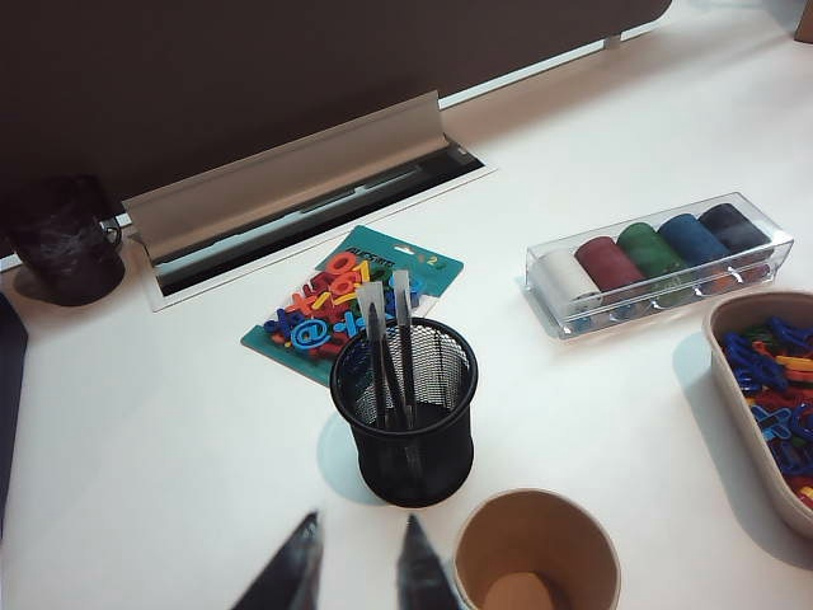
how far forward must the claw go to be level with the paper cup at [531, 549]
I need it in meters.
0.160 m
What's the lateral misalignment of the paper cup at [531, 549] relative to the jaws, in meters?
0.073 m to the right
